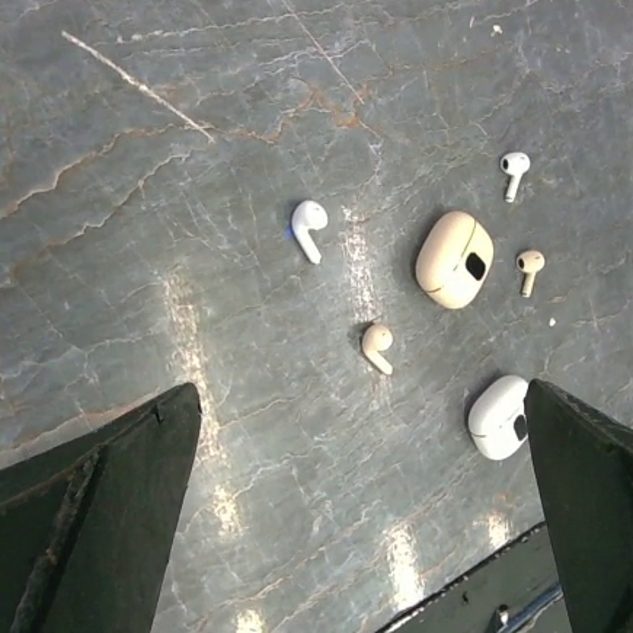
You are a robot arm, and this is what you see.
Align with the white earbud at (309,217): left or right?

left

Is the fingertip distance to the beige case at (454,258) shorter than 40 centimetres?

Yes

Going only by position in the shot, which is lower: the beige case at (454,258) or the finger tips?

The finger tips

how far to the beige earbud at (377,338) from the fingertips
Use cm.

16.1

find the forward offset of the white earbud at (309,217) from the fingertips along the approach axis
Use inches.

5.4

